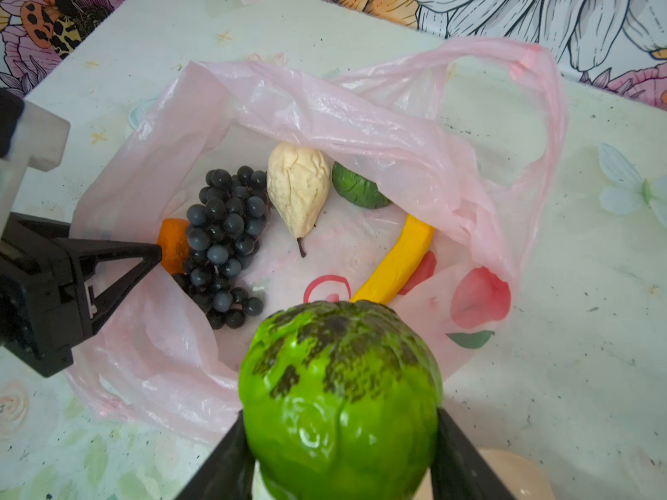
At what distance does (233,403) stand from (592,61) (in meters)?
0.526

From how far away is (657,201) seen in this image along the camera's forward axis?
0.285 m

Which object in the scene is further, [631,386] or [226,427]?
[631,386]

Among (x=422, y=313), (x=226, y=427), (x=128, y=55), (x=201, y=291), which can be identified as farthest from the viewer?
(x=128, y=55)

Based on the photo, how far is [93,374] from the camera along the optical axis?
0.224 m

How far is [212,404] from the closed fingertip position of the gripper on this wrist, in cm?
13.9

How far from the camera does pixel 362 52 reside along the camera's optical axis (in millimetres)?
399

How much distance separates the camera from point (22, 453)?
0.854 feet

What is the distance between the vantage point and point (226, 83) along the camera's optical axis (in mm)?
186

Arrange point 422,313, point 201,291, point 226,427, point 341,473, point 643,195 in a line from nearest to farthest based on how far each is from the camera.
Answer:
point 341,473, point 226,427, point 422,313, point 201,291, point 643,195

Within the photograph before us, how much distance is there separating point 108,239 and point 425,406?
25.2cm

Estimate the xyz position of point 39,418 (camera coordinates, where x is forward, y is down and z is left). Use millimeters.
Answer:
(270, 150, 280)

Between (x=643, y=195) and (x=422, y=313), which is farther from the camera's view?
(x=643, y=195)

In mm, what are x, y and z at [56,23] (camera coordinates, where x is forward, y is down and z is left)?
(483, -337, 438)

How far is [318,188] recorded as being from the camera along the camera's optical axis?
27.7 centimetres

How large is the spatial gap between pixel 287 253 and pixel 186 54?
33.7 centimetres

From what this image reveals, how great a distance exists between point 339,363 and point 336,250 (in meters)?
0.228

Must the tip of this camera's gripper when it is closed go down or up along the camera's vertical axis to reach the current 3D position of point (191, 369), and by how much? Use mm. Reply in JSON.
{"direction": "down", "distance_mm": 29}

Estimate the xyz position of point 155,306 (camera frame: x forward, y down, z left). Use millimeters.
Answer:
(253, 47, 157)

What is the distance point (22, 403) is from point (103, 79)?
0.397m

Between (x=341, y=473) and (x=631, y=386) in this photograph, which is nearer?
(x=341, y=473)

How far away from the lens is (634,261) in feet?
0.870

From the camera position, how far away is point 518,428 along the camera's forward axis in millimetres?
226

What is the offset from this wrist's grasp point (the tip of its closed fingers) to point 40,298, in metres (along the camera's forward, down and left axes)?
(0.064, -0.031, 0.159)

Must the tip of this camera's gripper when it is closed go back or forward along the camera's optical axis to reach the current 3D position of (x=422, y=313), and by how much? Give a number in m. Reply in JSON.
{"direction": "forward", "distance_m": 0.132}

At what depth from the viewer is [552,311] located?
0.842 feet

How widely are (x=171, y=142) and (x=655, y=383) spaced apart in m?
0.435
